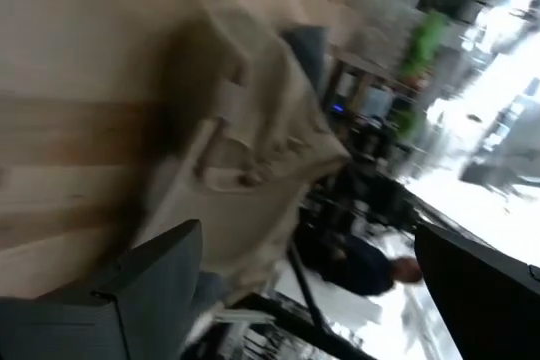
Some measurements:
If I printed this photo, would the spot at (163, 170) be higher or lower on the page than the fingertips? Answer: higher
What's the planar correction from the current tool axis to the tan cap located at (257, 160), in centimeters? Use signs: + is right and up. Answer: (-4.1, -3.0)
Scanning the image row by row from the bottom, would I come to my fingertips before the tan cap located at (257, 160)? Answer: yes
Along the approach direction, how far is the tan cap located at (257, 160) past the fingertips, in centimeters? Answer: 20.0
